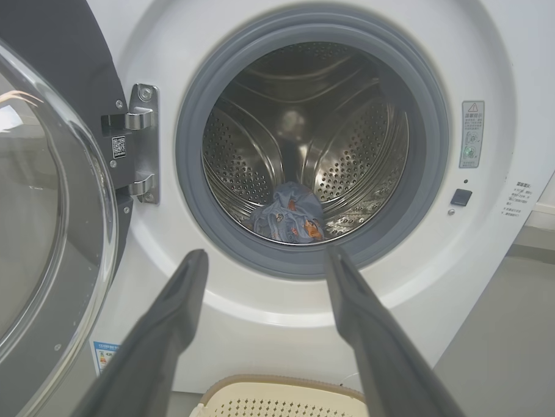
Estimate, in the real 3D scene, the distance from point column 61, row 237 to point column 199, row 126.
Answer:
0.167 m
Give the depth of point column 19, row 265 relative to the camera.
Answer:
0.206 m
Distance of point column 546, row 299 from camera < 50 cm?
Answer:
No
